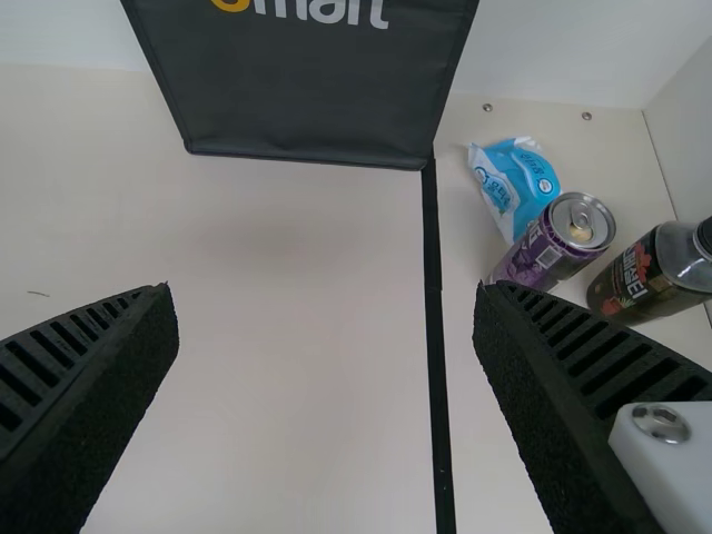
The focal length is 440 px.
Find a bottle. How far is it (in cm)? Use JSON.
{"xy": [670, 265], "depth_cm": 36.4}
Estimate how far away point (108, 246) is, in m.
0.461
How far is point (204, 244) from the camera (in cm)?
47.0
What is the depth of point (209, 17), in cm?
36.1
